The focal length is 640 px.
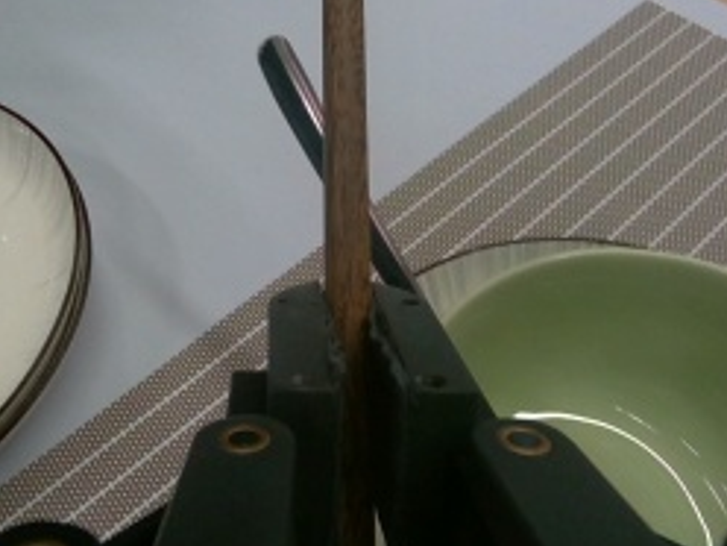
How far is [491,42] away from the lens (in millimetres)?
329

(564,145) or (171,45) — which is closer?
(564,145)

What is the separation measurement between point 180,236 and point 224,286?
0.103 ft

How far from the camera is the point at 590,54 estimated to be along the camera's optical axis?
327 mm

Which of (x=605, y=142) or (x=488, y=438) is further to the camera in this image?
(x=605, y=142)

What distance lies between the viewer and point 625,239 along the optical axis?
0.881 ft

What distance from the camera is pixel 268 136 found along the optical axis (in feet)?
0.95

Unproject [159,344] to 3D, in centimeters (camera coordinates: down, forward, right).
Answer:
(2.7, 23.2, -7.7)

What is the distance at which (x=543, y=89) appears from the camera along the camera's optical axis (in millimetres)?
313

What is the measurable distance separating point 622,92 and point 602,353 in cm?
16.8

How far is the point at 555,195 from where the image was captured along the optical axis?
279mm

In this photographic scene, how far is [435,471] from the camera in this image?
7.6 centimetres

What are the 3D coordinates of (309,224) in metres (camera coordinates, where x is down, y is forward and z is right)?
(-0.020, 0.265, -0.023)

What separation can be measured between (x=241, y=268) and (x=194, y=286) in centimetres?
2.0

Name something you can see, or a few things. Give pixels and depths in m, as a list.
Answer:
- wooden chopstick (344, 127): 0.096 m

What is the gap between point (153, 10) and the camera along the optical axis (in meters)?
0.34

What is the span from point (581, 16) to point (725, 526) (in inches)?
9.94

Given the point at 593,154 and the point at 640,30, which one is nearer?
the point at 593,154
